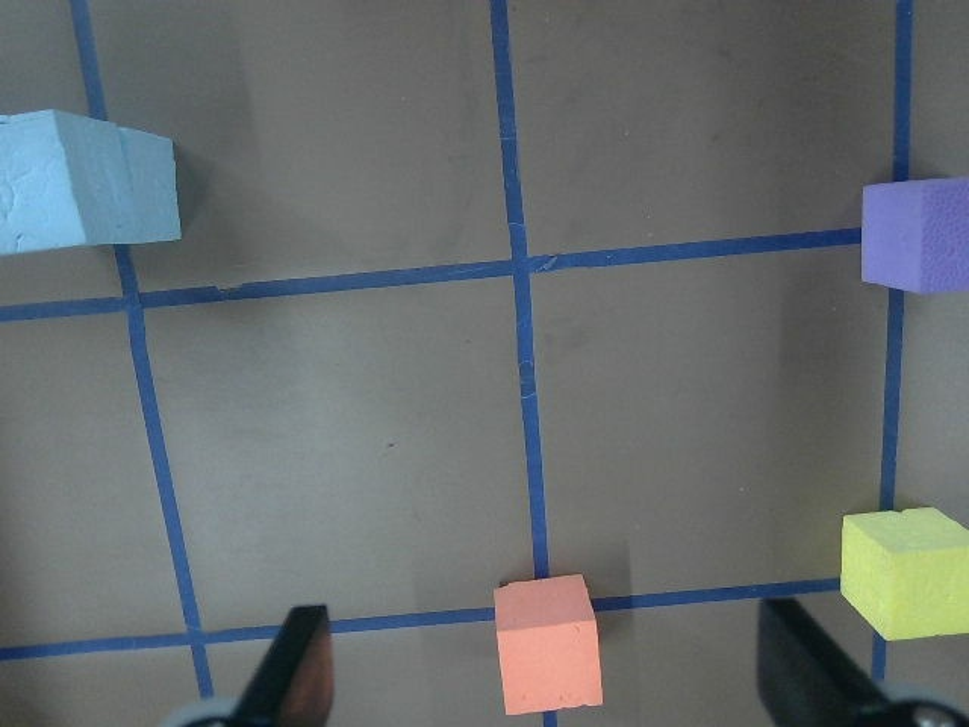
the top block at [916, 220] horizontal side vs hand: Right.
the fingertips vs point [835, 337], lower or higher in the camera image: Lower.
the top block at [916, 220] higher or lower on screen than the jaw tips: Higher.
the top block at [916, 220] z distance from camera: 14.8in.
